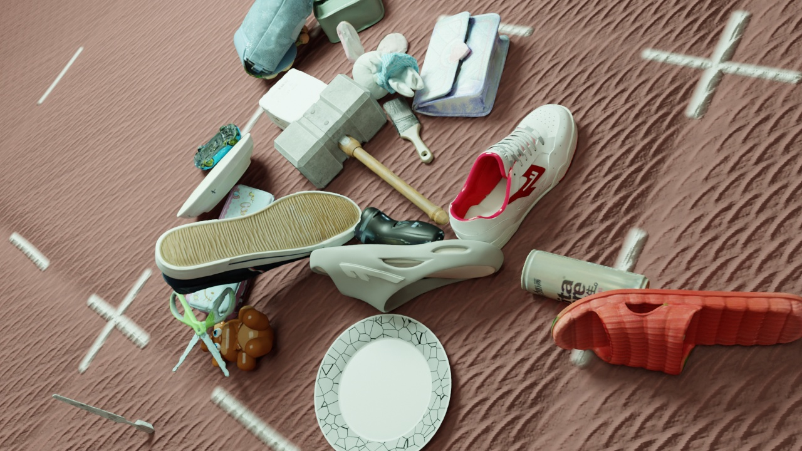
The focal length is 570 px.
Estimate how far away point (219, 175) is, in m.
0.949
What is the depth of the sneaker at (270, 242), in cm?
83.5
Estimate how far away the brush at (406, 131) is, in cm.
90.9
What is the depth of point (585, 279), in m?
0.647
